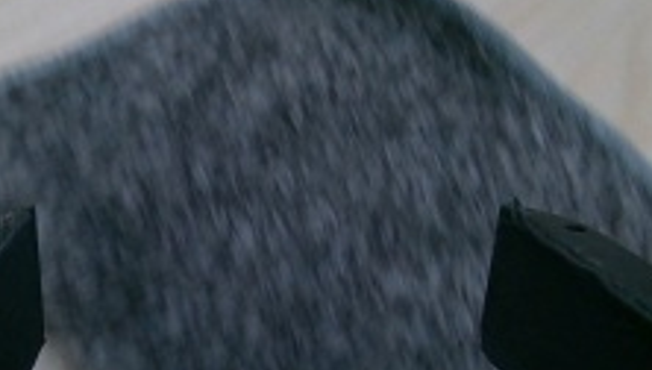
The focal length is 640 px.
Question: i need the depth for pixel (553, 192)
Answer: 20.3 centimetres

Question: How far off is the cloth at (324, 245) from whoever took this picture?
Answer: 17.2 centimetres

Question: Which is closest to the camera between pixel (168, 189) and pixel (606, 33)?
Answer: pixel (168, 189)

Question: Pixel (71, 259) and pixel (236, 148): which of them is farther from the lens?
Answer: pixel (236, 148)

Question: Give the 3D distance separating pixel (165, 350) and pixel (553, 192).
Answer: 12.3 centimetres

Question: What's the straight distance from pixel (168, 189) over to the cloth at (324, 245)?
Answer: 4.4 centimetres

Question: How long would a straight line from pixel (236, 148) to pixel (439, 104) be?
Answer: 6.7 centimetres

